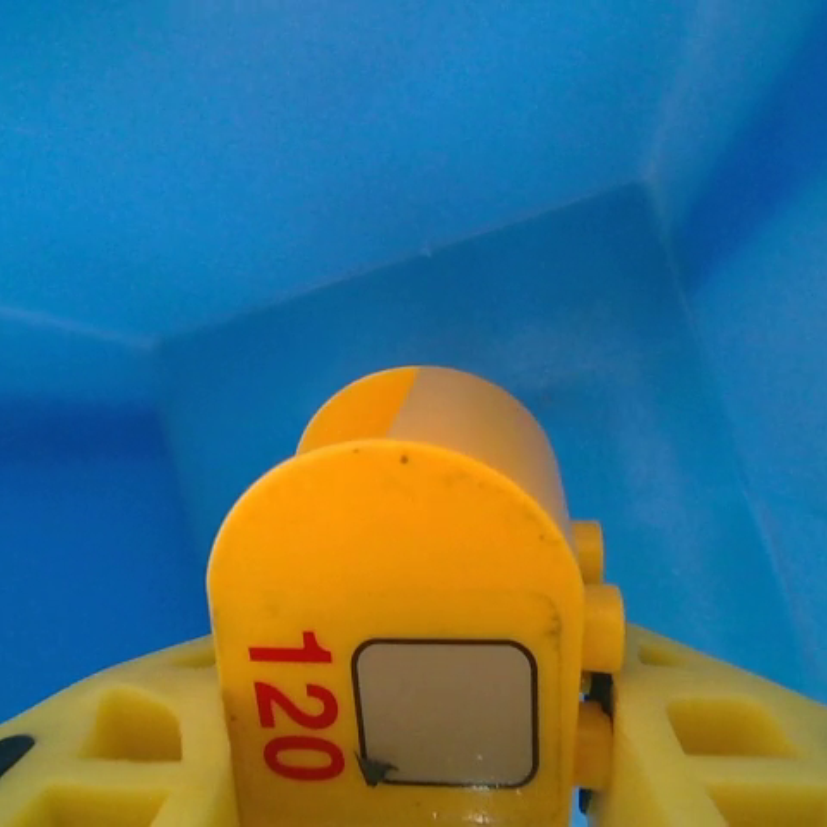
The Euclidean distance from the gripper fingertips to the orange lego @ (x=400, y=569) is 39mm.
